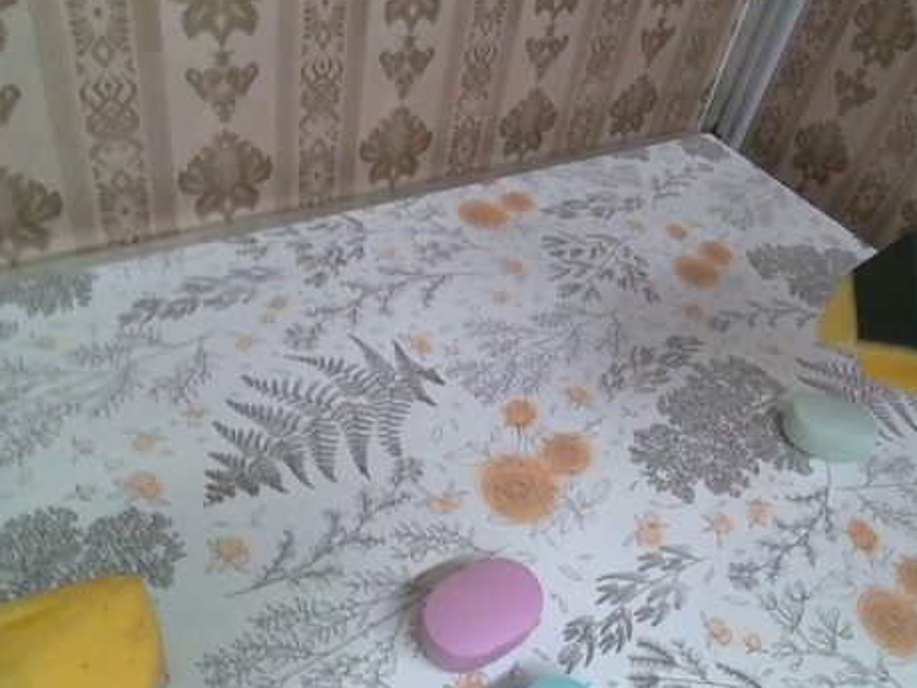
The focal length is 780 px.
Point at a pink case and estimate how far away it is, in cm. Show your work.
Pixel: (479, 613)
Endpoints: (423, 642), (539, 584)
Span in the image = √((539 − 423)² + (642 − 584)²) = 130 px
Actual span ≈ 6.0 cm
Depth = focal length × actual span / span in the image = 780 × 6.0 / 130 = 36.0 cm
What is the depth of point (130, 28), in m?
0.458
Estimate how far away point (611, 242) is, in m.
0.648
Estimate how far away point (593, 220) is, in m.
0.665
